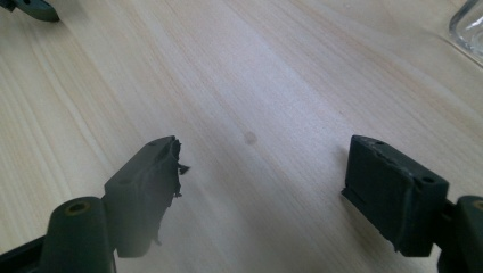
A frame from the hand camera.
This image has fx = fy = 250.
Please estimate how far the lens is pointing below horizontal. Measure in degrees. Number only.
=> 73
